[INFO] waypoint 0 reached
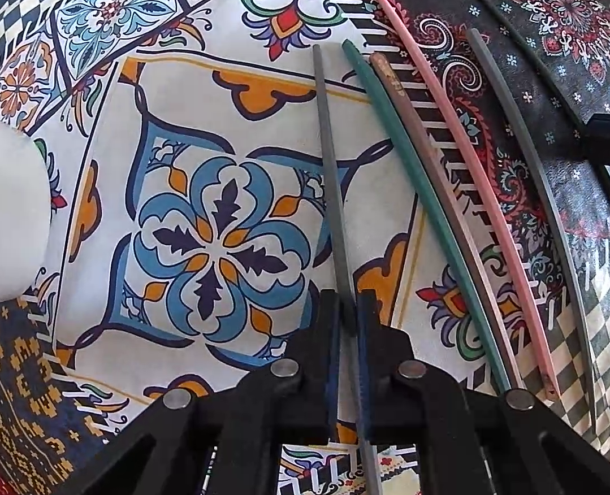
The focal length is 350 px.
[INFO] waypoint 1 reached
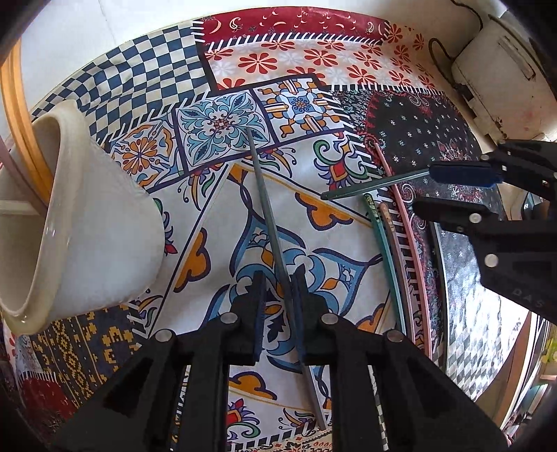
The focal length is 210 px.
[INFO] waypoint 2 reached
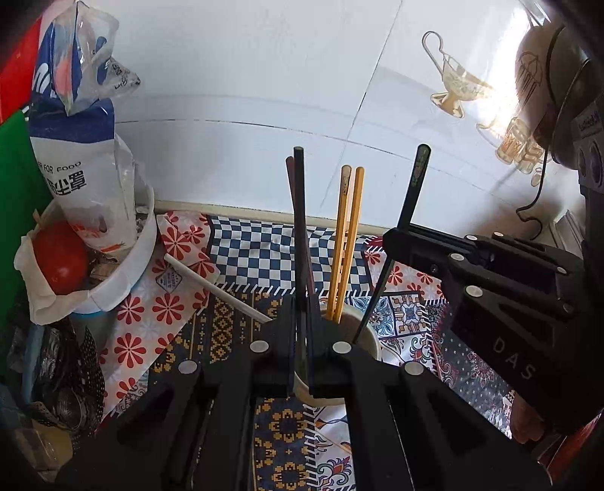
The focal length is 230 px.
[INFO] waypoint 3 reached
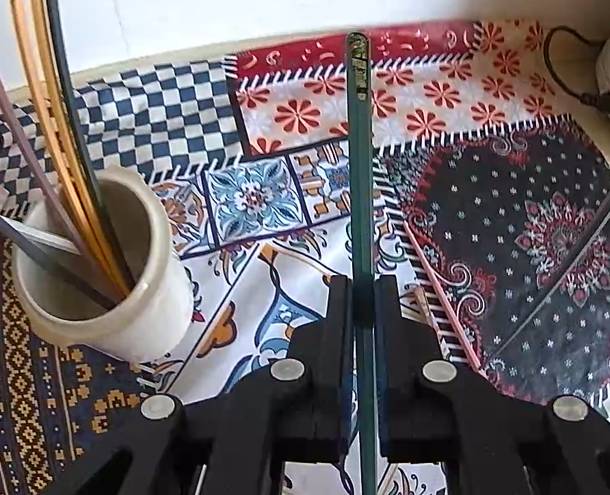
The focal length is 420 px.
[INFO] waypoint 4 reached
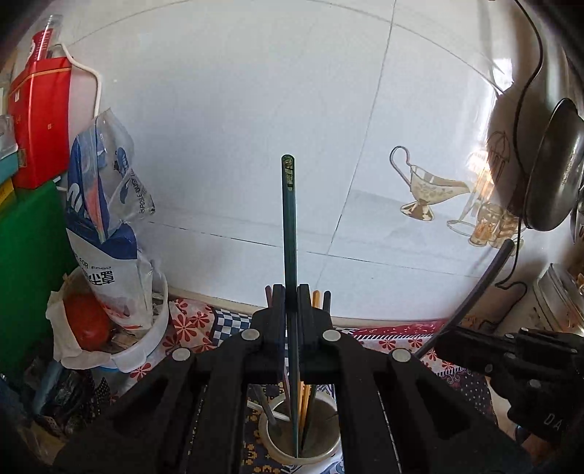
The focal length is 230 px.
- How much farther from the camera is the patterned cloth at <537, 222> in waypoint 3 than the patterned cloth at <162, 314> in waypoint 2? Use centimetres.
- 8.2 cm
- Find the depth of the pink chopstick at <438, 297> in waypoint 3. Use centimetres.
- roughly 28.8 cm
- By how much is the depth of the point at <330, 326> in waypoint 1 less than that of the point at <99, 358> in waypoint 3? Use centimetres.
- 18.2 cm
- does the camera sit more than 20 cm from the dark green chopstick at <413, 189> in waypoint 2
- nope
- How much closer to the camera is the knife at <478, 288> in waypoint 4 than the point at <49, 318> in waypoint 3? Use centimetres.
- 8.4 cm
